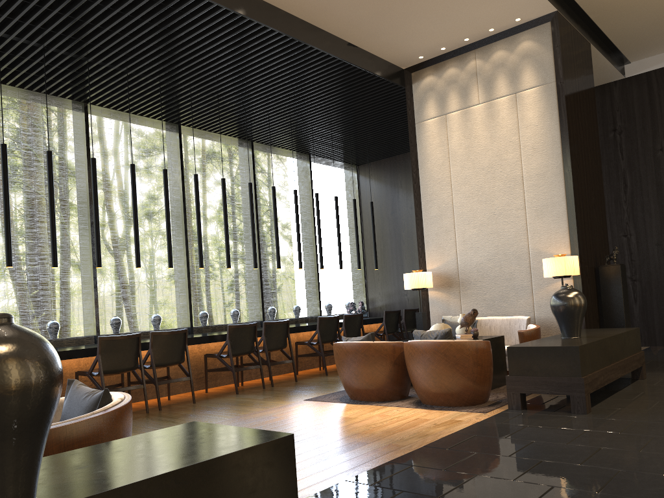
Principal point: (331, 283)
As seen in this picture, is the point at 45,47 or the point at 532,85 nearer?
the point at 45,47

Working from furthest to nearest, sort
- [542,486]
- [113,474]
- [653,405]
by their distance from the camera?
[653,405] → [542,486] → [113,474]

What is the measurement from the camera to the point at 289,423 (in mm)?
4810

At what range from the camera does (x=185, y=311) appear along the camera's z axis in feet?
29.1

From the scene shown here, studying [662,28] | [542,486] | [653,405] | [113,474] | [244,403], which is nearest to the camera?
[113,474]

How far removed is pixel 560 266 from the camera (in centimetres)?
624

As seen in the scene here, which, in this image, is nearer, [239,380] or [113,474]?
[113,474]

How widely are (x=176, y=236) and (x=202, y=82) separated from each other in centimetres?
253

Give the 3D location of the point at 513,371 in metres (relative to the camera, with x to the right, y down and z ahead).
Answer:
(1.49, 0.72, 4.70)

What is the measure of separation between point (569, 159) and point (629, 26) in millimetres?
2594

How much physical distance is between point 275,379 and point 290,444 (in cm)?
612

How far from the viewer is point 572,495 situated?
266 cm

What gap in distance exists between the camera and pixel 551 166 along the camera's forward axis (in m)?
6.73

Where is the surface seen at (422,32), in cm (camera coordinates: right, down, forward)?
(109, -303, 694)

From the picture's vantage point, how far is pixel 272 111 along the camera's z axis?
28.2 feet

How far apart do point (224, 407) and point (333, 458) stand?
2.53 meters

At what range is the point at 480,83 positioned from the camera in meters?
7.29

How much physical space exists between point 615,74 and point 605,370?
19.5ft

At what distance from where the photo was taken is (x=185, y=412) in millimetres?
5734

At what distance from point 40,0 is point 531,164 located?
216 inches

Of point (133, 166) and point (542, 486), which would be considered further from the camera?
point (133, 166)

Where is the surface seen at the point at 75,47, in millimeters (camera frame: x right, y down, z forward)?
(-2797, -2574, 6260)

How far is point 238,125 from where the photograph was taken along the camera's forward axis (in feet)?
30.2
